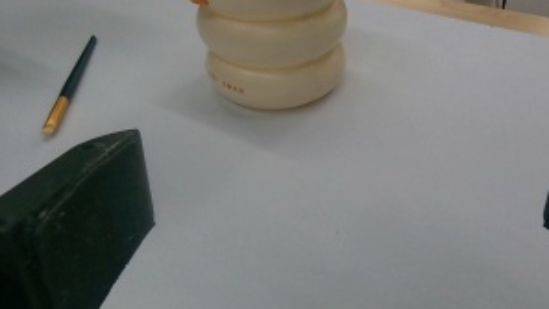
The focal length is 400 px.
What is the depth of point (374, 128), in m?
0.27
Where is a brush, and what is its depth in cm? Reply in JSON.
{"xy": [69, 86], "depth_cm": 30.6}
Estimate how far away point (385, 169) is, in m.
0.23
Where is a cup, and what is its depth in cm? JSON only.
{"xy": [270, 23], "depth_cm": 23.9}
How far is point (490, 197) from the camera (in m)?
0.21
